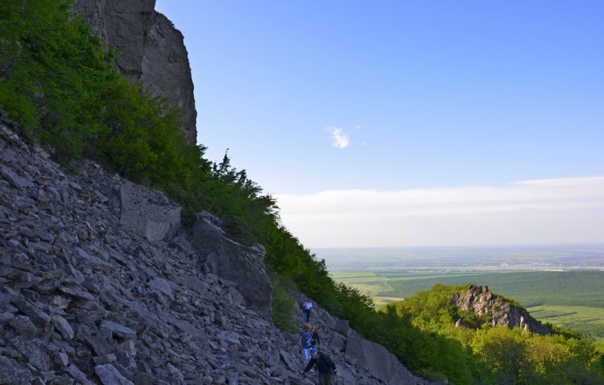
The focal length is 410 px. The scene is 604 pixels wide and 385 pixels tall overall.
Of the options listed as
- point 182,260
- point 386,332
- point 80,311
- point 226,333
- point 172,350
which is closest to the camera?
point 80,311

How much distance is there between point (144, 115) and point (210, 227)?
9.23 m

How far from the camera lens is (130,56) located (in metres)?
35.6

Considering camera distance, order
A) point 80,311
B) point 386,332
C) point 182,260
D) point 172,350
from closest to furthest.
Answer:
point 80,311 → point 172,350 → point 182,260 → point 386,332

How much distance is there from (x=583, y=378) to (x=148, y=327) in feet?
211

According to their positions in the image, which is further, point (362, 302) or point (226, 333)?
point (362, 302)

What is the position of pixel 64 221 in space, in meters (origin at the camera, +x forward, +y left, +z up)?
(11.07, 6.35, -0.78)

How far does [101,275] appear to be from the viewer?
31.7 ft

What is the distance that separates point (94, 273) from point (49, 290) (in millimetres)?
2468

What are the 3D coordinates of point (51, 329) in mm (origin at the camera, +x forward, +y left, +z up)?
(6109, 3684, -2011)

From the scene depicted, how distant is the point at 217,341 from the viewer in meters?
11.0

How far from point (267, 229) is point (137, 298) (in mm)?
19295

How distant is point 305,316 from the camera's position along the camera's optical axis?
23.9 meters

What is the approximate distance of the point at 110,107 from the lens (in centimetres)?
2208

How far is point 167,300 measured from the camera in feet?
37.7

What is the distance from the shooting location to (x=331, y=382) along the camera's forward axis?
41.9 feet

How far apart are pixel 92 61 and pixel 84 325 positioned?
57.9 ft

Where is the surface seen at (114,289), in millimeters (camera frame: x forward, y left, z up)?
(9438, 4262, -2209)

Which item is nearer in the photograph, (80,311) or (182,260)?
(80,311)

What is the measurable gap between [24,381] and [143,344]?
10.3ft

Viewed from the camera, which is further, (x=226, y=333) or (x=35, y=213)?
(x=226, y=333)

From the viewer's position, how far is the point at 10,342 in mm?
5398

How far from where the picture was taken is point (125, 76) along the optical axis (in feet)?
114
